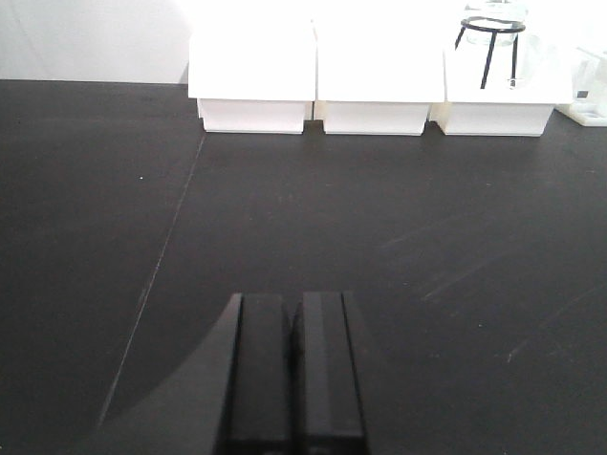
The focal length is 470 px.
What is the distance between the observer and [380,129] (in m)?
0.620

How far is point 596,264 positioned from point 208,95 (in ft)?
1.435

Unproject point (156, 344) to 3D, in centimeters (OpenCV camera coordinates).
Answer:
(-9.7, 7.7, 31.3)

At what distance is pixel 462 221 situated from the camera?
1.492 feet

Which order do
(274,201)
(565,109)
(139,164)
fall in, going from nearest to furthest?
(274,201)
(139,164)
(565,109)

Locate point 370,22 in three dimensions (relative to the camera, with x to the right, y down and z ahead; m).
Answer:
(0.104, -0.319, 0.727)

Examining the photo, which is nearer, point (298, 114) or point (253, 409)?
point (253, 409)

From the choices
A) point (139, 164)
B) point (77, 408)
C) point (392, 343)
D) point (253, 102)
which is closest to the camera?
point (77, 408)

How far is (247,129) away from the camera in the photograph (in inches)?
24.04

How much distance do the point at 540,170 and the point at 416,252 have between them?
0.244 meters

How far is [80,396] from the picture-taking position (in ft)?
0.914

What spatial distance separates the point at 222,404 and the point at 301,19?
0.727 meters

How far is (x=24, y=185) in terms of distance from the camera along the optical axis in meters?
0.474

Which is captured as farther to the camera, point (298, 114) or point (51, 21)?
point (51, 21)

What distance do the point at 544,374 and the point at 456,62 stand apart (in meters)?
0.413

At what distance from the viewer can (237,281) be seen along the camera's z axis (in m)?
0.367

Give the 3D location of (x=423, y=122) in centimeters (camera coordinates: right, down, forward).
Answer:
(15.7, -13.7, 61.8)

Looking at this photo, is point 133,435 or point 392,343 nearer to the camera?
point 133,435

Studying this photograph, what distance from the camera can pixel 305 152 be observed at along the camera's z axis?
1.871 feet

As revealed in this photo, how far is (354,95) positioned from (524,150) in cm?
22.6

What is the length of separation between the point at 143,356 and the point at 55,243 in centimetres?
15.9

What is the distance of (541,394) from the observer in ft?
0.968

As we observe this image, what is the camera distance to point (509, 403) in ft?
0.945
